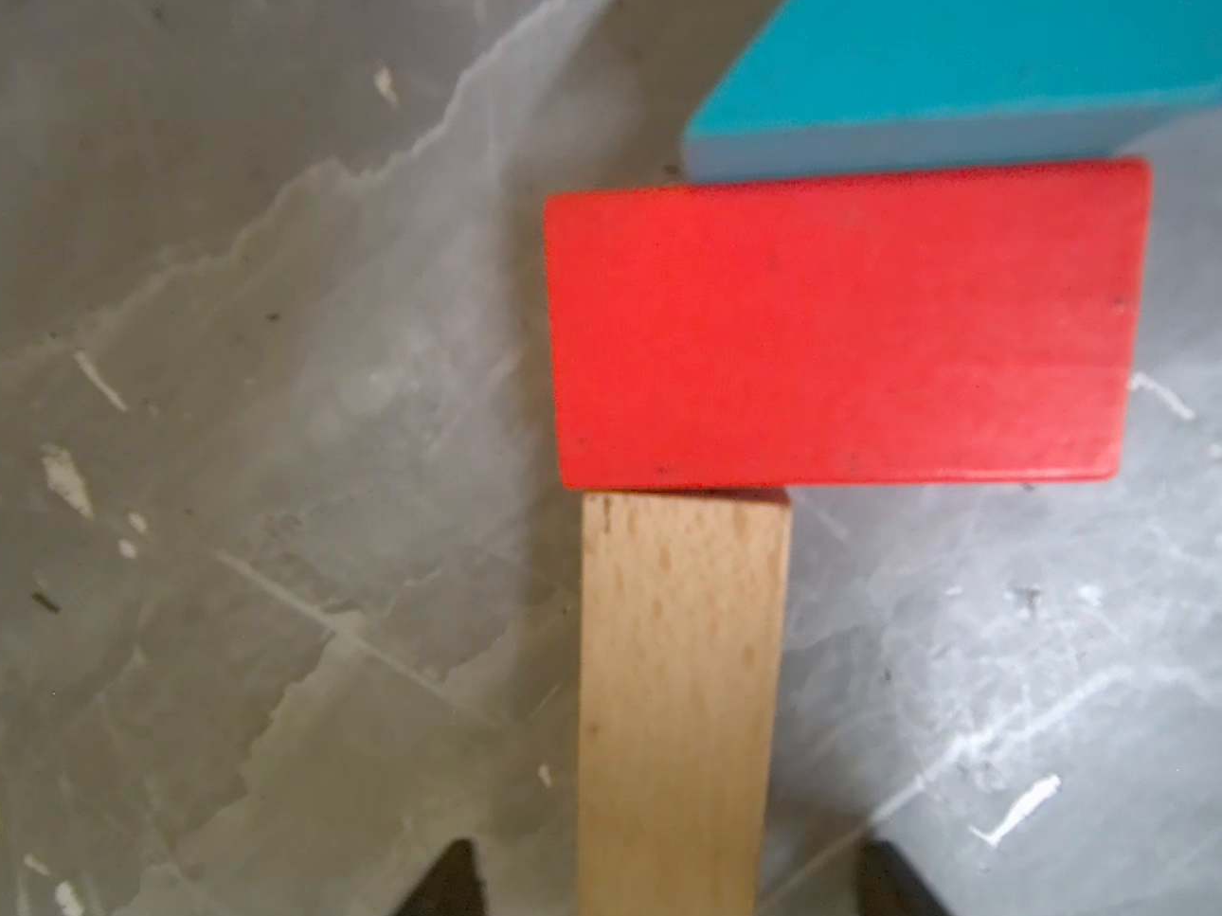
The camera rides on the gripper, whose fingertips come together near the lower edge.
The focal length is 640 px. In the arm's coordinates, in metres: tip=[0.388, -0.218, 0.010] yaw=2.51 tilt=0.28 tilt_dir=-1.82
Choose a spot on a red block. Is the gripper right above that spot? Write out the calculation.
Red block: at (846, 329)
Where the gripper would land: (656, 883)
Offset right in the picture ~ 0.021 m
Offset up in the picture ~ 0.074 m
Picture right, in the arm's axes = (cos(yaw), sin(yaw)) = (cos(2.51), sin(2.51)) = (-0.807, 0.590)
Picture up, in the arm's axes = (-sin(yaw), cos(yaw)) = (-0.590, -0.807)
Move = offset right * picture right + offset up * picture up = 0.021 * (-0.807, 0.590) + 0.074 * (-0.590, -0.807) = (-0.061, -0.047) m
Target = tip + move = (0.388, -0.218) + (-0.061, -0.047) = (0.327, -0.265) m
Distance to move = sqrt((-0.061)**2 + (-0.047)**2) = 0.077 m
Lined up (within 0.02 m)? 0.077 >= 0.02, so no
